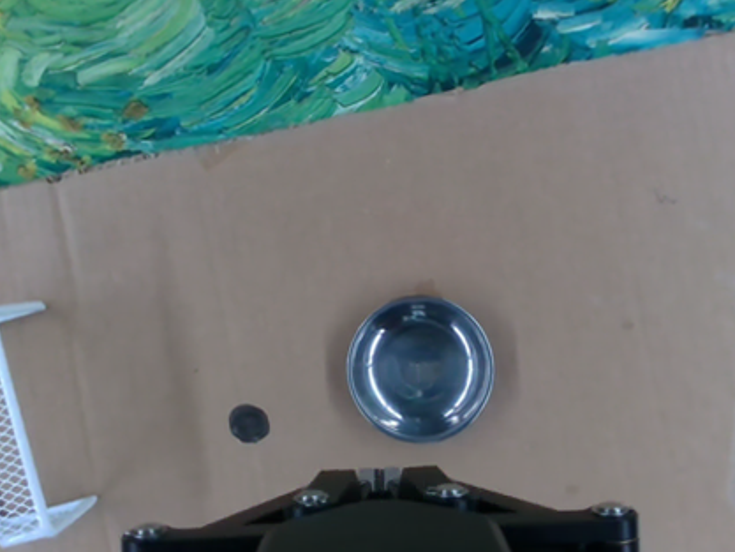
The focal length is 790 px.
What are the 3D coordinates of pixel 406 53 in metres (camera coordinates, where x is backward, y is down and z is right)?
(-0.447, -0.125, 0.022)

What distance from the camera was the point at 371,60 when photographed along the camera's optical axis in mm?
449

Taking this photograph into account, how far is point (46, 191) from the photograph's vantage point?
0.454m

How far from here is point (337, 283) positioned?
443mm

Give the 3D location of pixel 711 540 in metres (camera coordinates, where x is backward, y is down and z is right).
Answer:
(-0.429, 0.143, 0.186)

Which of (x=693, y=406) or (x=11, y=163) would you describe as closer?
(x=693, y=406)

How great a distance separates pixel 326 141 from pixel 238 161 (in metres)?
0.050

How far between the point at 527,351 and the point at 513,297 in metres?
0.031

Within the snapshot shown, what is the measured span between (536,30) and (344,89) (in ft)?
0.367

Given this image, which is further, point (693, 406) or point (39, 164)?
point (39, 164)

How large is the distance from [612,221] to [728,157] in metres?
0.071

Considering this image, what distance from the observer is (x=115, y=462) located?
1.478 ft

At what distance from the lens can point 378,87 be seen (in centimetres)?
44.8

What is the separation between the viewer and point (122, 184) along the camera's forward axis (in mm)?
451

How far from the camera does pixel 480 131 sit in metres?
0.440

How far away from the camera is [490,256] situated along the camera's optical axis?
438 mm

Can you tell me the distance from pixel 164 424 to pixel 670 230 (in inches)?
11.79

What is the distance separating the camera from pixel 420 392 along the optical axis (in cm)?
42.5

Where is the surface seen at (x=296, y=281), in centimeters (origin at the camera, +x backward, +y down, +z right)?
(-44.5, 0.3, -3.9)

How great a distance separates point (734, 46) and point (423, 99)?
171 millimetres
